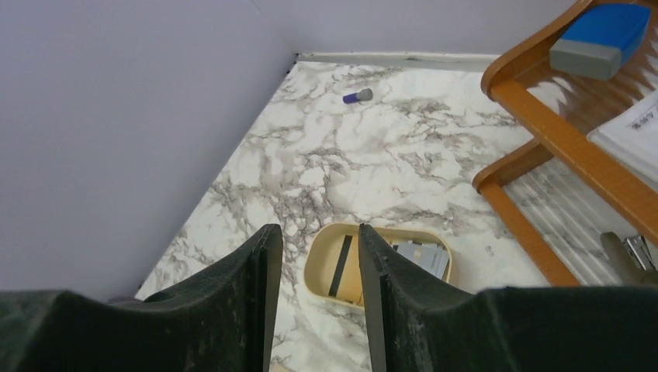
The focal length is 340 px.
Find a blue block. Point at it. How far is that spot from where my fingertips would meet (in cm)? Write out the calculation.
Where the fingertips would meet: at (319, 230), depth: about 14.9 cm
Blue block: at (601, 31), depth: about 23.1 cm
Forward = object depth - fingertip depth = 23.1 - 14.9 = 8.2 cm
Right of the fingertips: about 19.4 cm
Down from the fingertips: about -12.8 cm
Total distance = sqrt(forward^2 + right^2 + down^2) = sqrt(8.2^2 + 19.4^2 + (-12.8)^2) = 24.6 cm
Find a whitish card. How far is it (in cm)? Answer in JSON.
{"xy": [424, 257], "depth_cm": 39.4}
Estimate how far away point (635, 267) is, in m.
0.269
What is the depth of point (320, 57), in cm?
75.8
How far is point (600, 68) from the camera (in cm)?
22.8
